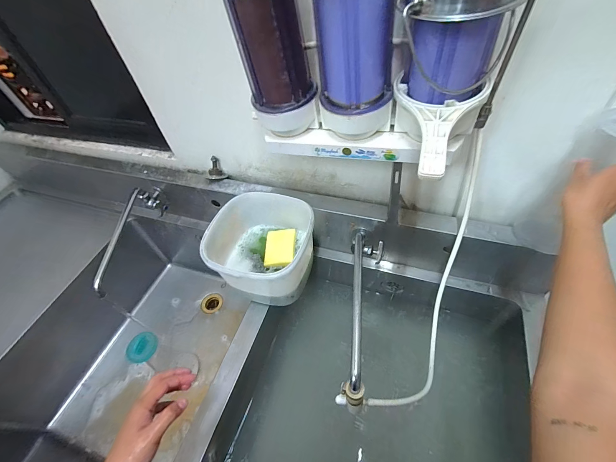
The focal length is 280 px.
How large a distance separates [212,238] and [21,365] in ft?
2.049

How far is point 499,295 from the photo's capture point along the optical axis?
63.5cm

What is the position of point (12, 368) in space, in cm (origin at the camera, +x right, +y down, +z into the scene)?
(-73.9, 34.5, 71.6)

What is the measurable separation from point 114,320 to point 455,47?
1131 mm

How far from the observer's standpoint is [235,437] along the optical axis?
0.608 m

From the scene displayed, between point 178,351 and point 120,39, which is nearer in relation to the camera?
point 120,39

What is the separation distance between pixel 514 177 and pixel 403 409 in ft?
1.747

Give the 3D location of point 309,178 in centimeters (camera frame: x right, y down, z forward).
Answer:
(0.4, -12.9, 70.7)

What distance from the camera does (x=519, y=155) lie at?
20.91 inches

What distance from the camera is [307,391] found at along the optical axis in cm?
66.1

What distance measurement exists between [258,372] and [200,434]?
0.177 meters

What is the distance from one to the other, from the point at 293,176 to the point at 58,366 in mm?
861

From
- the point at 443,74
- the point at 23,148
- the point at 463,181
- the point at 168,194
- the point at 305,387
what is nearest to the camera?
the point at 443,74

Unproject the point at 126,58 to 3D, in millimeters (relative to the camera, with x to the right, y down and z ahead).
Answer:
(-393, -374, 625)

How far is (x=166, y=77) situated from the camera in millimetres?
700

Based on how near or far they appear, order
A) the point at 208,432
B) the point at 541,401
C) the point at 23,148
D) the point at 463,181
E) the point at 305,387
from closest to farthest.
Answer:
the point at 541,401 < the point at 208,432 < the point at 463,181 < the point at 305,387 < the point at 23,148

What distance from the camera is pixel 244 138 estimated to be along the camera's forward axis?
704 mm

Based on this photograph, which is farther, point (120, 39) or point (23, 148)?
point (23, 148)

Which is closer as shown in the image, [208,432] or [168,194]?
[208,432]

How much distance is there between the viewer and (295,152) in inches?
20.39

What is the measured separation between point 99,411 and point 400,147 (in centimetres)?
105.1

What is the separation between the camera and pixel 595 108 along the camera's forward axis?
42.6 cm

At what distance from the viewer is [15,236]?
896 mm
